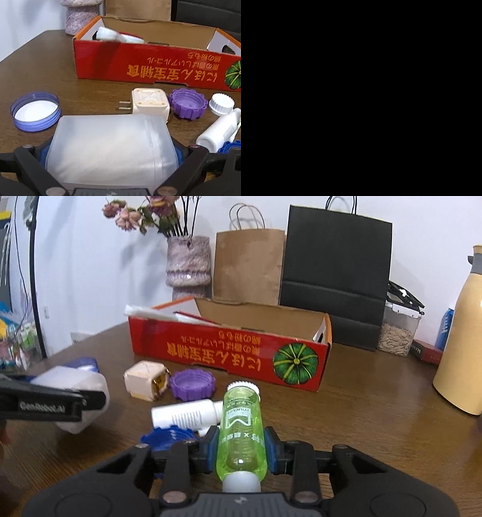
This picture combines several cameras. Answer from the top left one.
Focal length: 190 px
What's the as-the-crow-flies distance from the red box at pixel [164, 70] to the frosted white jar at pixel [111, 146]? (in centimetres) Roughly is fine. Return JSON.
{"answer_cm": 22}

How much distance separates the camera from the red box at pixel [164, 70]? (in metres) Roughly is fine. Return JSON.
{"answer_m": 0.30}

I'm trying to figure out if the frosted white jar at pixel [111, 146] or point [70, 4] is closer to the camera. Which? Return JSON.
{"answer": "frosted white jar at pixel [111, 146]"}

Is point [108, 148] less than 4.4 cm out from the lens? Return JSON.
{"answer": false}

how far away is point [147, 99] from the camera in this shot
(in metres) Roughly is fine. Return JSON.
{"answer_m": 0.22}

